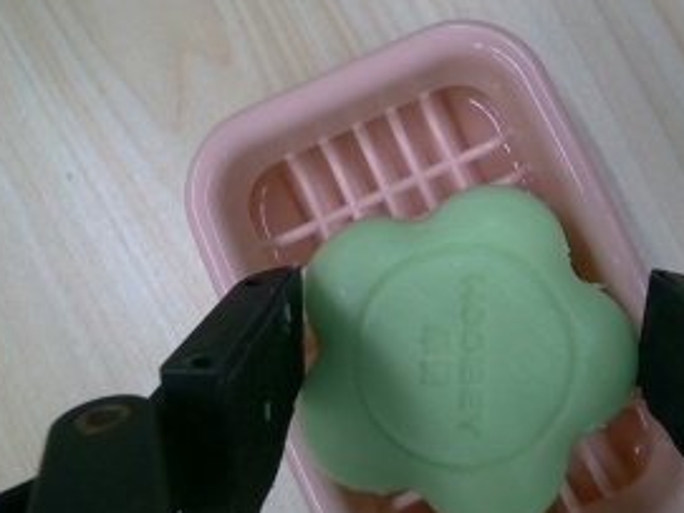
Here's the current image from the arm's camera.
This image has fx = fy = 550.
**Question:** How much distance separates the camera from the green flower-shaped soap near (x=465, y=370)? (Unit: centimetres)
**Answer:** It's roughly 9.4 cm from the lens.

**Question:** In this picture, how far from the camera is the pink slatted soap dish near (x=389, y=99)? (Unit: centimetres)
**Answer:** Roughly 12.5 cm from the viewpoint.

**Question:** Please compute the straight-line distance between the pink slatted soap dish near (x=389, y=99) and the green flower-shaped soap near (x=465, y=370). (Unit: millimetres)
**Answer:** Estimated: 65 mm.

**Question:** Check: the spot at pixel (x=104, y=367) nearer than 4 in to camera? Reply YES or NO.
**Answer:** NO.

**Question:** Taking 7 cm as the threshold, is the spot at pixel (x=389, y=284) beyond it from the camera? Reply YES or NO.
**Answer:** YES.

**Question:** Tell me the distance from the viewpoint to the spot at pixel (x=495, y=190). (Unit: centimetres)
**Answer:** 10.0 cm from the camera.

